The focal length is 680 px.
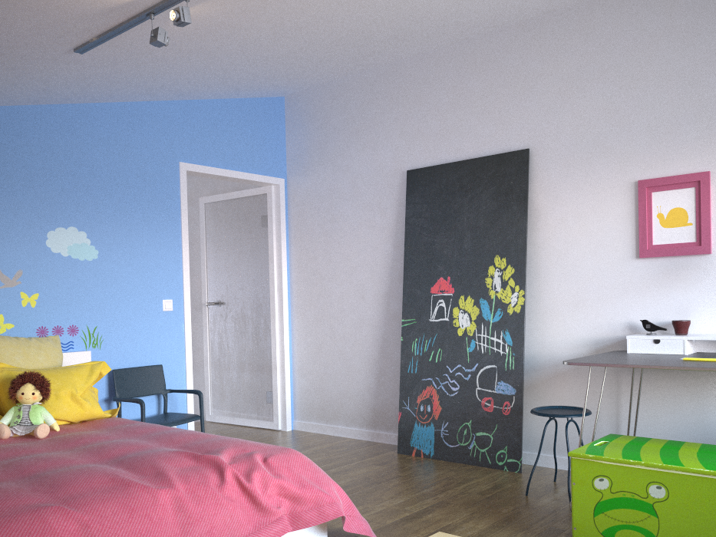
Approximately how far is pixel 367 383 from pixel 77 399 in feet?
7.46

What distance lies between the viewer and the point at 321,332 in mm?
5529

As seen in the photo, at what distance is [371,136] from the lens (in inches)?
205

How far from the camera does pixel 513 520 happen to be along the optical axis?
3204 mm

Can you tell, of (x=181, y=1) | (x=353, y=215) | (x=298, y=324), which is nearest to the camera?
(x=181, y=1)

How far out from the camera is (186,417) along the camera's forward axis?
448 centimetres

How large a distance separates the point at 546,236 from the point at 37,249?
315 cm

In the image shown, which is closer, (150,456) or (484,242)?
(150,456)

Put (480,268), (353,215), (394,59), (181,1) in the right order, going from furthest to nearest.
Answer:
(353,215)
(394,59)
(480,268)
(181,1)

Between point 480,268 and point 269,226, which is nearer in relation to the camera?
point 480,268

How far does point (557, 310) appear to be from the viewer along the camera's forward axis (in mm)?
4201

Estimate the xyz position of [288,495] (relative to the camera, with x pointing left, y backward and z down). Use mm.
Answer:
(280, -2699, 921)

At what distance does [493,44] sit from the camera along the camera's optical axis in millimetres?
4548

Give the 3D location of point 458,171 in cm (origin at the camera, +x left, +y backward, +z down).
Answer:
(-68, -466, -65)

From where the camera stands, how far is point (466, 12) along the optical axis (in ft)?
12.7

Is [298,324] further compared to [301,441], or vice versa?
[298,324]

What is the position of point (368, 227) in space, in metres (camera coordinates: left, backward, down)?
(-0.08, -5.22, -0.31)

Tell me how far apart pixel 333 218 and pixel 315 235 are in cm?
24

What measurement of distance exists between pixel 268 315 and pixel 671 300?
322 centimetres

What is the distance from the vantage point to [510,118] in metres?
4.45

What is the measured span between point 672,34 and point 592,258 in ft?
4.23

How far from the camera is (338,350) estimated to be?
5399 millimetres

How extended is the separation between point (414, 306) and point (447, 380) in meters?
0.58
